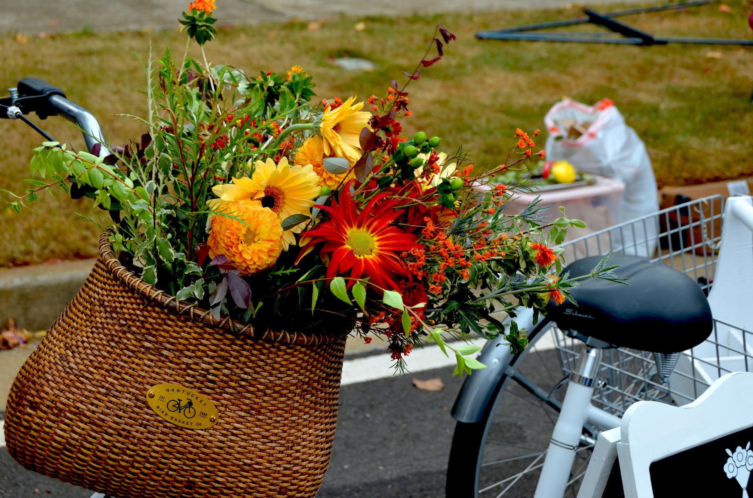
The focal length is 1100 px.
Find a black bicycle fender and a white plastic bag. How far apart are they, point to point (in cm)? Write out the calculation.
Black bicycle fender: at (490, 375), depth ≈ 165.9 cm
White plastic bag: at (608, 162), depth ≈ 304.5 cm
Gap in the image plane ≈ 64.1 cm
Depth gap = 304.5 - 165.9 = 138.6 cm
Distance = √(gap in the image plane² + depth gap²) = √(64.1² + 138.6²) = 152.7 cm
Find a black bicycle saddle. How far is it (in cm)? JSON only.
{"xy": [635, 307], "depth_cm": 147.0}
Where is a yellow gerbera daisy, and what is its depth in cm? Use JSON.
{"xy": [275, 191], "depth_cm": 119.3}
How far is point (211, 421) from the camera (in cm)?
122.3
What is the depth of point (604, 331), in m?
1.48
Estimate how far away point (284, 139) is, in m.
1.28
